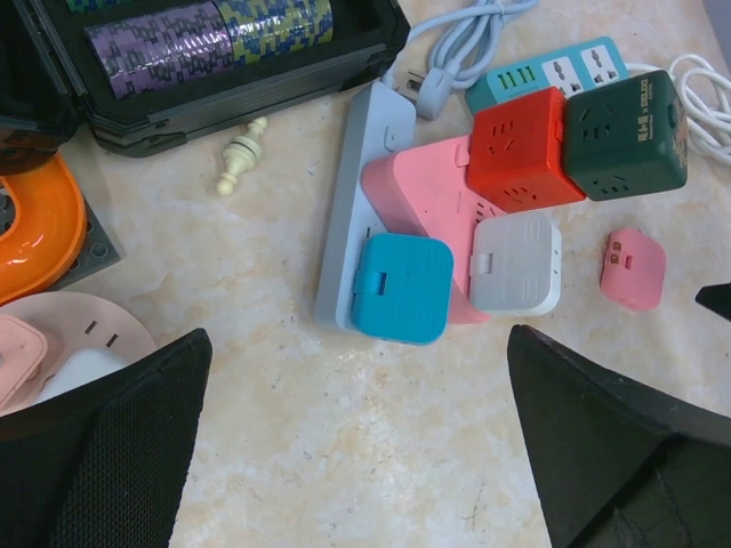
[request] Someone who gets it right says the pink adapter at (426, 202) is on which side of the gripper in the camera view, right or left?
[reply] right
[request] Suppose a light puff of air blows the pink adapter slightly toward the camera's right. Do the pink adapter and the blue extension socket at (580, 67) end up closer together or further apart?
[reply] closer together
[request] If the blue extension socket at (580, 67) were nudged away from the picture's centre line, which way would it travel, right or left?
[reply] right
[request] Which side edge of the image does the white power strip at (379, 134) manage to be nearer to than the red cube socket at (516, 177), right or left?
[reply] left
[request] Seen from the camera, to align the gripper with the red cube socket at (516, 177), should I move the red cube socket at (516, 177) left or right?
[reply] left
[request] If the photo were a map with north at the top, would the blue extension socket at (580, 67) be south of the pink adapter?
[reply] no
